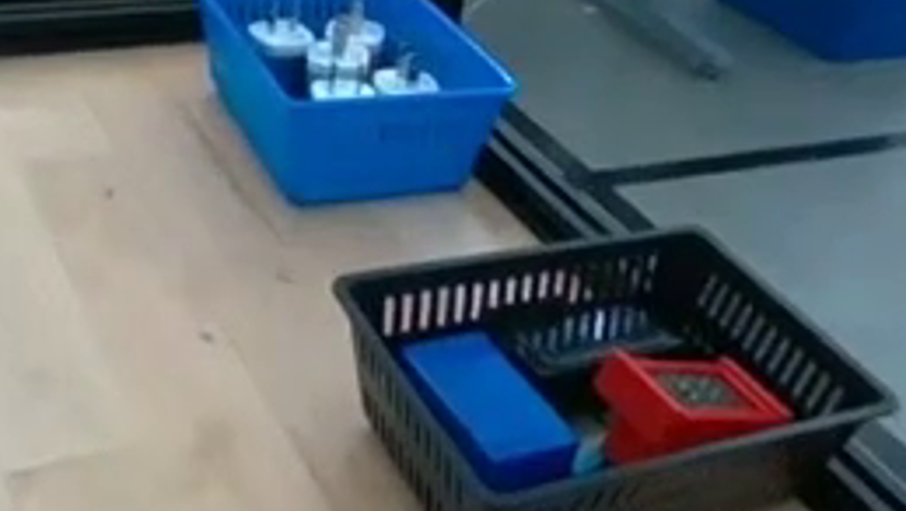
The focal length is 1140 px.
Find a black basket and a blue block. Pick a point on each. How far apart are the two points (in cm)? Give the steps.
Black basket: pixel (634, 288), depth: about 43.2 cm
Blue block: pixel (519, 439), depth: about 36.1 cm
Gap in the image plane: about 7.6 cm
Depth gap = 43.2 - 36.1 = 7.1 cm
Straight-line distance = sqrt(gap in the image plane^2 + depth gap^2) = sqrt(7.6^2 + 7.1^2) = 10.4 cm
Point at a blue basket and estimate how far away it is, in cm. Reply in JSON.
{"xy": [372, 148], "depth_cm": 50.4}
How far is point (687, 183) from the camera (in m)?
2.436
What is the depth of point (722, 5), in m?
3.295
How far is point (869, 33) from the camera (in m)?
3.006
